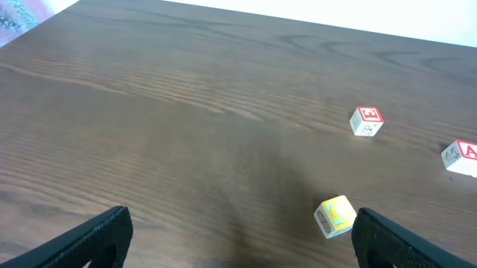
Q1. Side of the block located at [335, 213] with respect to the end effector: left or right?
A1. right

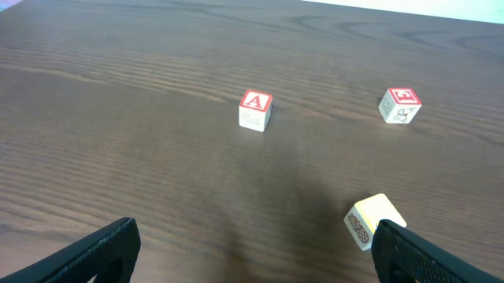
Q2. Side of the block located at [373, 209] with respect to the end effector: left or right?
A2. right

